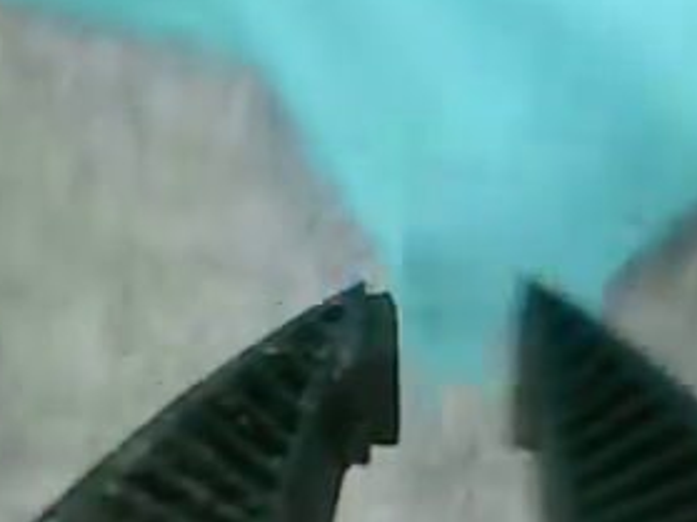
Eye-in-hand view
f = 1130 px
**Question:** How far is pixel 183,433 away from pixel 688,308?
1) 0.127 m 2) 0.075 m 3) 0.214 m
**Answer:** 2

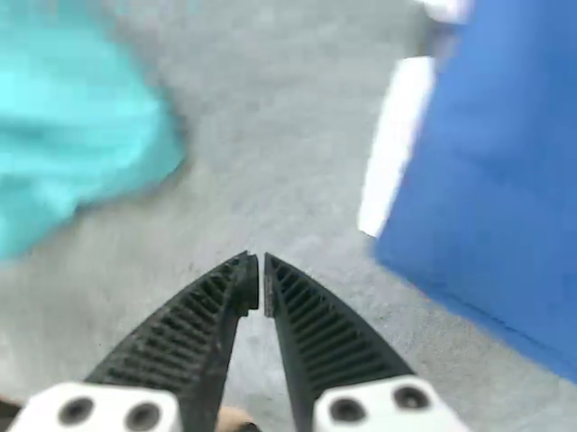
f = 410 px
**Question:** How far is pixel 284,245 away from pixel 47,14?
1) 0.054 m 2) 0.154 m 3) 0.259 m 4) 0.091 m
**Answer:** 2

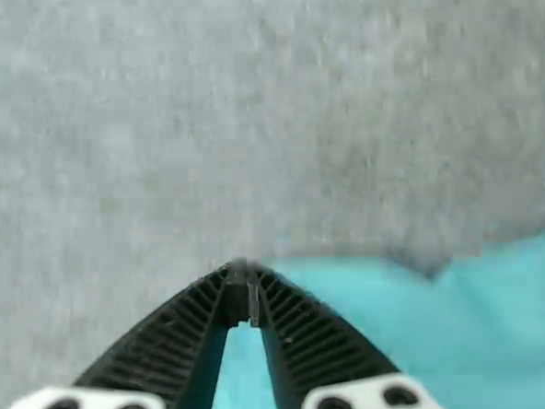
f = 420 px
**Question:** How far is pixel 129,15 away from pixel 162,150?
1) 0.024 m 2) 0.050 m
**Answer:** 2

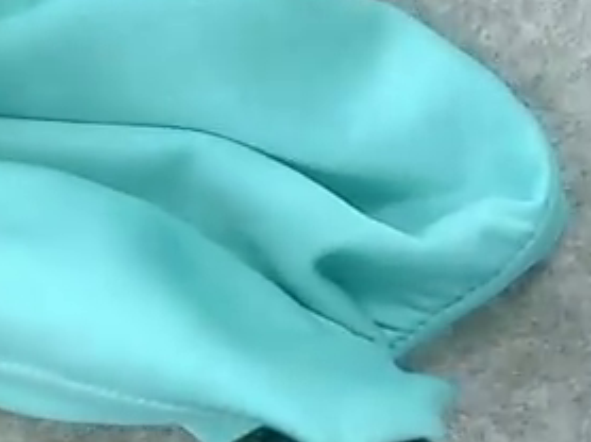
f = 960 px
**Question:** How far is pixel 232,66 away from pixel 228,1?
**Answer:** 0.012 m.

